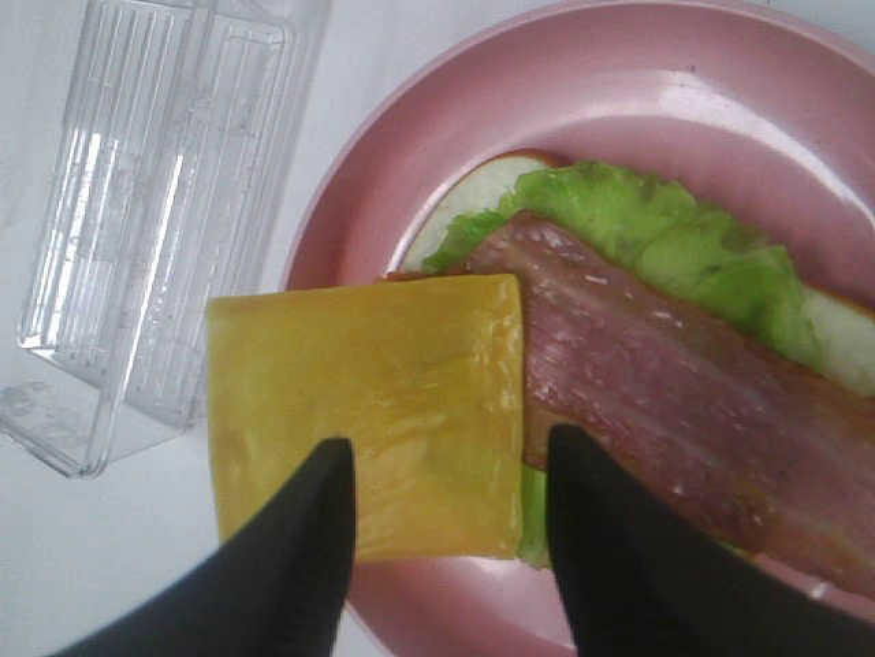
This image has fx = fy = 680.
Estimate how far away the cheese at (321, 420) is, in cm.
18.6
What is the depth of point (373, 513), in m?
0.184
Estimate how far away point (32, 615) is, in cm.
33.1
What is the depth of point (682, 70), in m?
0.195
